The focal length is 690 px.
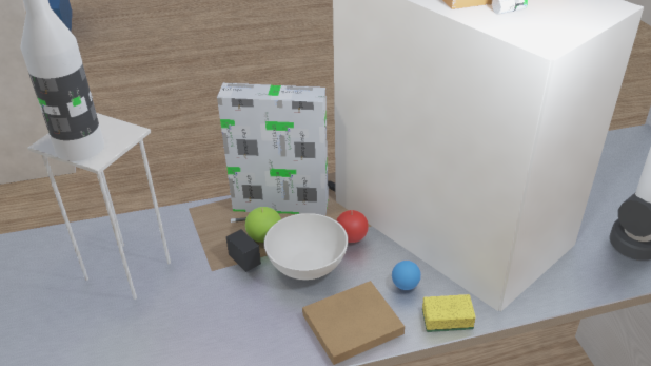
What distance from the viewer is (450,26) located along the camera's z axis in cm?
106.1

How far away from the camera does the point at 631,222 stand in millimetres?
1340

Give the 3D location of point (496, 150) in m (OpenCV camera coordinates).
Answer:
(0.276, -0.053, 1.099)

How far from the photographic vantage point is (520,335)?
233.0 centimetres

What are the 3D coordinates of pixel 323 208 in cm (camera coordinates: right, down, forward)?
(-0.3, 5.4, 148.8)

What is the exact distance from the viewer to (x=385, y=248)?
1417 millimetres

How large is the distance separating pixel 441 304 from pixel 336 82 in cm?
46.7

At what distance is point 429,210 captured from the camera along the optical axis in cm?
129.9

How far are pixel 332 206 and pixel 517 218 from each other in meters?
0.497

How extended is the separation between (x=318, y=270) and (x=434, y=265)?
0.791ft

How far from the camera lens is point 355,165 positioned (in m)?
1.417

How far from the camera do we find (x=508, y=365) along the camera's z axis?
2.236 m

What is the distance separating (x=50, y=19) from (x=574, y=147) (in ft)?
2.759

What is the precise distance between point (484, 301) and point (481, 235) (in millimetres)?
154

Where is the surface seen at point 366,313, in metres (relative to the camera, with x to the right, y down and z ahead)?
(0.074, 0.238, 1.251)

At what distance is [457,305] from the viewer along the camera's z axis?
1.246 metres

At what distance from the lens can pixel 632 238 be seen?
1.370 meters
